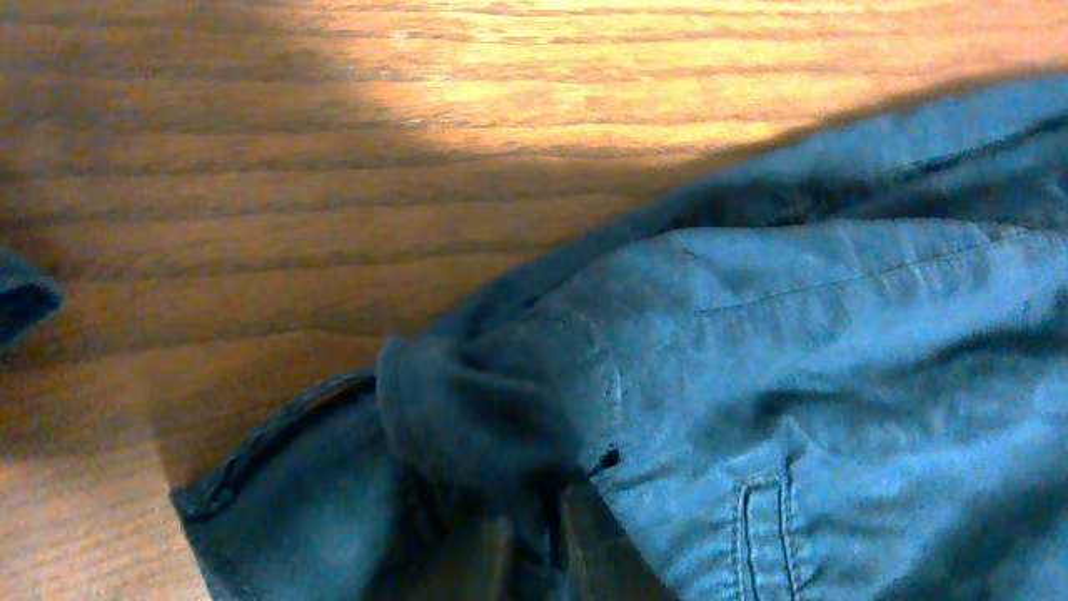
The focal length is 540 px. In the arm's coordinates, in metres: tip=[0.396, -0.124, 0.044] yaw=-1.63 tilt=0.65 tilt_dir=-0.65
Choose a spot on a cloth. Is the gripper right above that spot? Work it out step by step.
Cloth: at (765, 368)
Spot straight below the gripper: (455, 440)
Gap right in the image ≈ 0.102 m
Gap up in the image ≈ 0.018 m
Image right, in the arm's axes = (cos(yaw), sin(yaw)) = (cos(-1.63), sin(-1.63)) = (-0.059, -0.998)
Image up, in the arm's axes = (-sin(yaw), cos(yaw)) = (0.998, -0.059)
Move = gap right × image right + gap up × image up = 0.102 × (-0.059, -0.998) + 0.018 × (0.998, -0.059) = (0.012, -0.103) m
Target = tip + move = (0.396, -0.124) + (0.012, -0.103) = (0.408, -0.227) m
Length of the move = √(0.012² + (-0.103)²) = 0.104 m
Lined up (within 0.02 m)? 0.104 ≥ 0.02, so no
